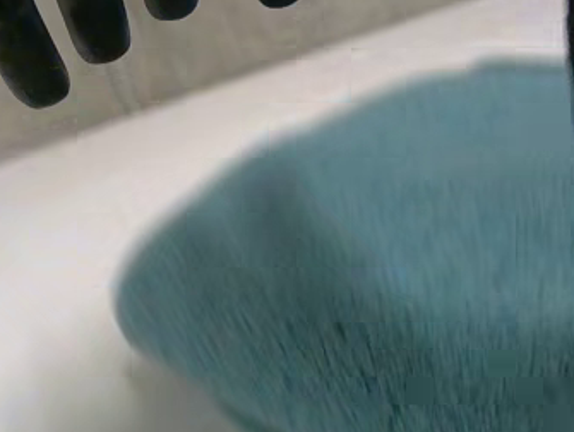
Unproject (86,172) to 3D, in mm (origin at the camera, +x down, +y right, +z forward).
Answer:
(-35, -161, 545)

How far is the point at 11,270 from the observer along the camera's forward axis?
409mm

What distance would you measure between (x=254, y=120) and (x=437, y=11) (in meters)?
0.316

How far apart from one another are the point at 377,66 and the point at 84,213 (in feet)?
1.046

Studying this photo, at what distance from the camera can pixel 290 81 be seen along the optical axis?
0.647 m

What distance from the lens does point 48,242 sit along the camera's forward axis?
43.6 centimetres

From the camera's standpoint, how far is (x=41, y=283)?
384 mm

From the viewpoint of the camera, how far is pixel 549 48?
63.0 centimetres

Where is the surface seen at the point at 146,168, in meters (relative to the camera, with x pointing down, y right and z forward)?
(-0.036, -0.108, 0.524)

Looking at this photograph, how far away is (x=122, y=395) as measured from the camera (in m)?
0.284

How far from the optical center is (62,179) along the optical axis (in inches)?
21.25

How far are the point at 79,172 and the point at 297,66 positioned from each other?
0.254 m

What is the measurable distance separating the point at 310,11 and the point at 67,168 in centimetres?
30.7

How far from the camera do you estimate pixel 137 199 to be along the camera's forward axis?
47.5cm

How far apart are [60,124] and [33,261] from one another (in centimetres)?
24.1

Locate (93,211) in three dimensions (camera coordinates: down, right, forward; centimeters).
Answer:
(-0.3, -13.4, 47.0)

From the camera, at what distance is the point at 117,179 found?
0.517 m

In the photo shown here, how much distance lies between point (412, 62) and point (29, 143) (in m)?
0.360
